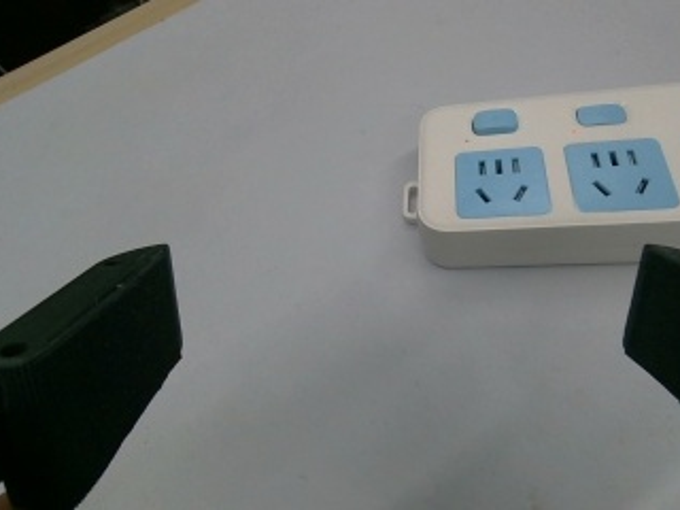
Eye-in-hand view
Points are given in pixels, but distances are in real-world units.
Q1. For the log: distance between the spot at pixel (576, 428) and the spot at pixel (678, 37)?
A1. 21.7 centimetres

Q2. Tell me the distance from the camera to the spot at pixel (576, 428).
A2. 15.0 centimetres

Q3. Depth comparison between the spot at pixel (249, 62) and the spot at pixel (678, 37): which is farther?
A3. the spot at pixel (249, 62)

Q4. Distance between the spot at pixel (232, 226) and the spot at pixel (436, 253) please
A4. 10.9 centimetres

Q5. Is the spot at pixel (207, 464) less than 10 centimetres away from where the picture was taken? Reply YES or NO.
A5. NO

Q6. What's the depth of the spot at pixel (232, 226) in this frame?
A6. 23.9 centimetres

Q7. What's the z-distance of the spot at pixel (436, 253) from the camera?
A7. 18.7 centimetres

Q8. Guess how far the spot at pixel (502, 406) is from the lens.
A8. 16.0 centimetres

